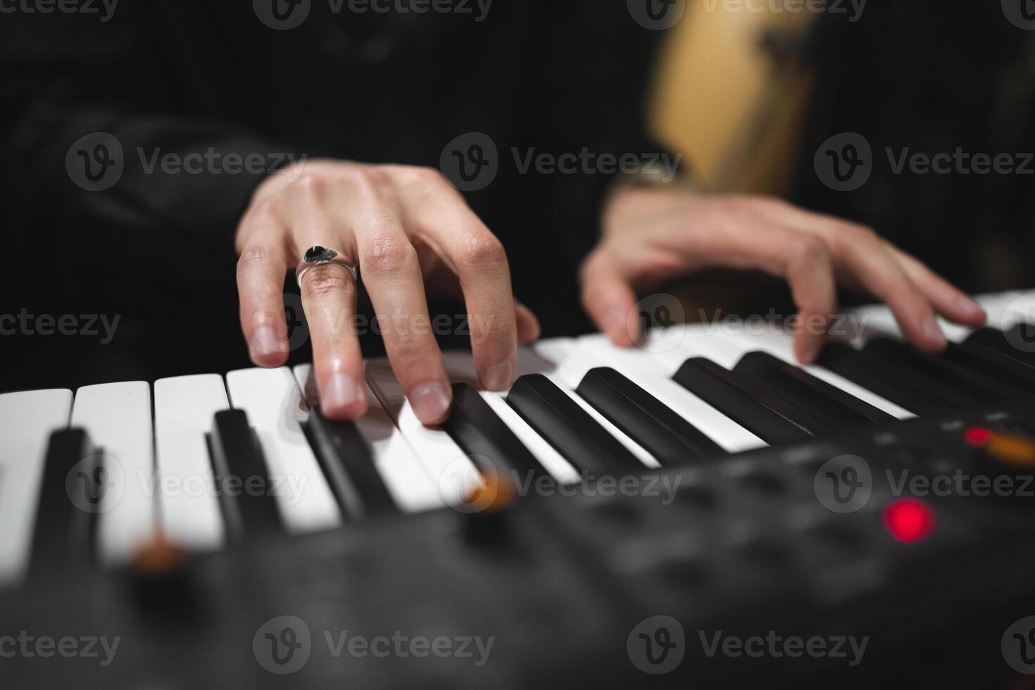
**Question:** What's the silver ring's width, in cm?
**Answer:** 2.0

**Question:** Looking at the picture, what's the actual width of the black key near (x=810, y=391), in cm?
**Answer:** 1.1

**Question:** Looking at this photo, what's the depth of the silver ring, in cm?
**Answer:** 31.1

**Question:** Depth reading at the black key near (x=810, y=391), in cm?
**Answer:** 31.4

